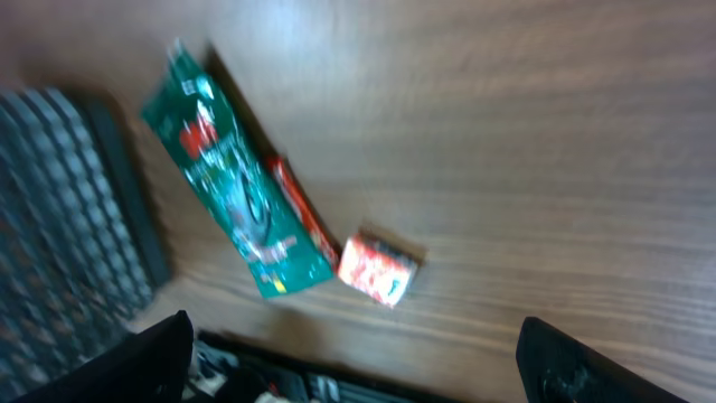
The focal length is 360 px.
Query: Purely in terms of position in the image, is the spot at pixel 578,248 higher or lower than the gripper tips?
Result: higher
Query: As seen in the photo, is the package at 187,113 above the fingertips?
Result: yes
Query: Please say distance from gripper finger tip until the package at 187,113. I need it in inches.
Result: 15 inches
